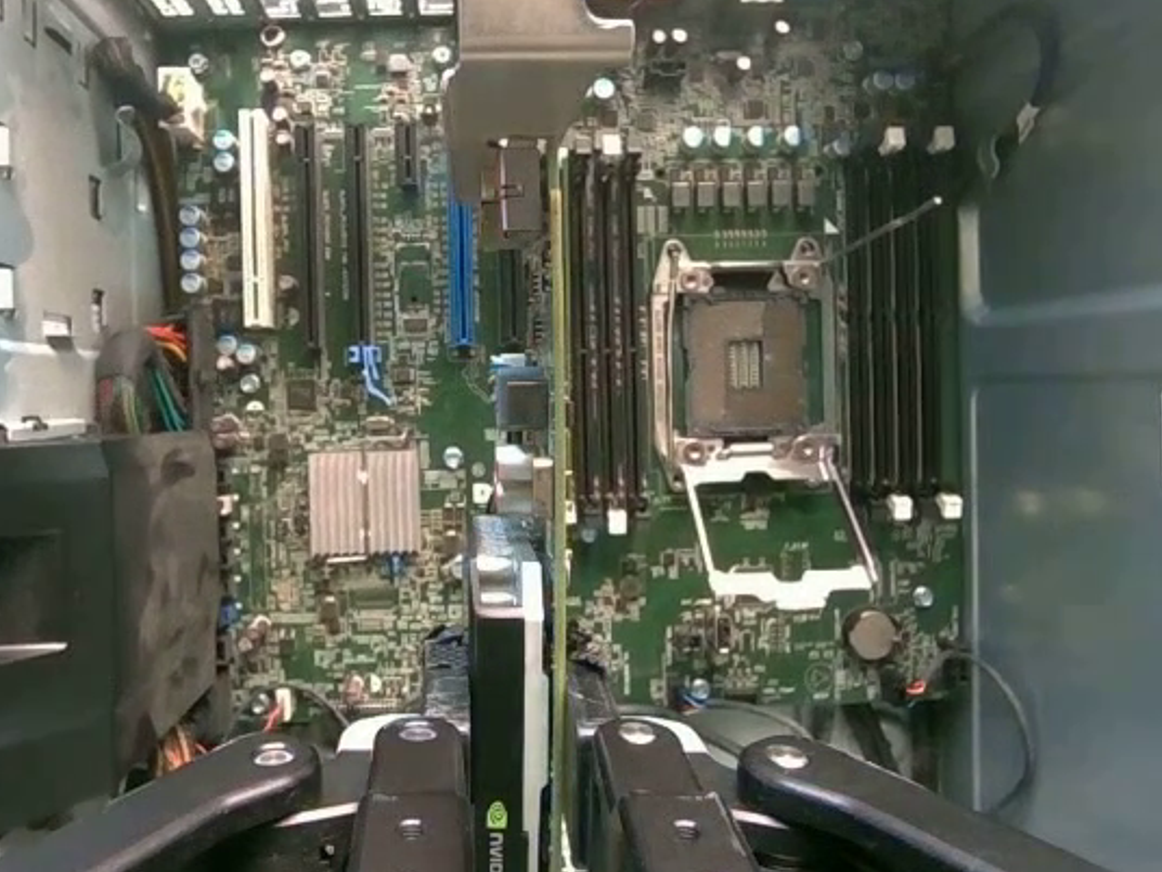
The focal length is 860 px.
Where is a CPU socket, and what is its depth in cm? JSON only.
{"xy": [744, 330], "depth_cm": 35.1}
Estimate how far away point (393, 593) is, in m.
0.352
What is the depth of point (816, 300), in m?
0.352
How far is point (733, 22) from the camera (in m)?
0.350
